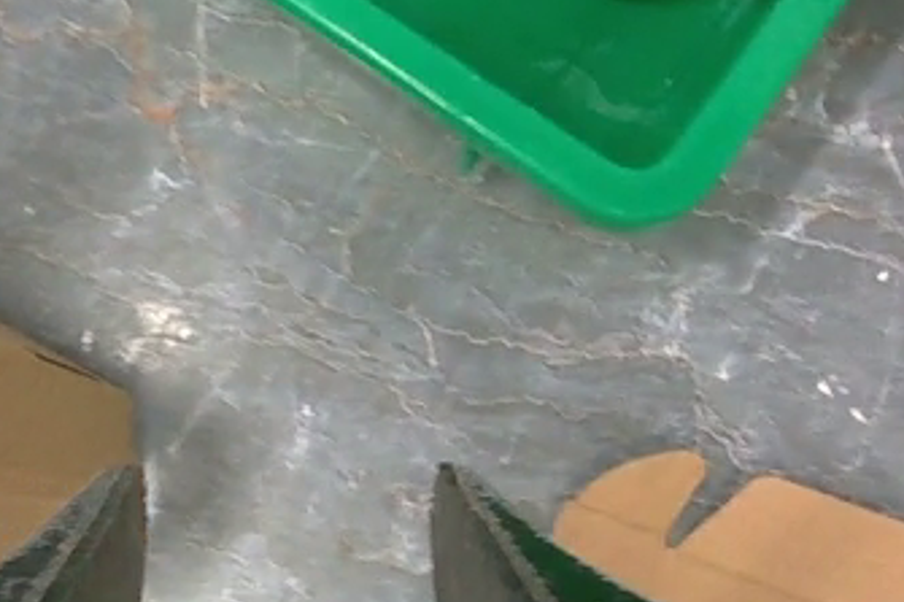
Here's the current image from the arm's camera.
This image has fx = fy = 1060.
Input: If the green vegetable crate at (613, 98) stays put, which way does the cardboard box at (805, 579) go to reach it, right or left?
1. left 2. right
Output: 1
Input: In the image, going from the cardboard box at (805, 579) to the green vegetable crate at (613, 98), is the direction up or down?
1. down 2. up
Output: 2
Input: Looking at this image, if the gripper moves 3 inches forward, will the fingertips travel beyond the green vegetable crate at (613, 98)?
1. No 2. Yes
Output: 1
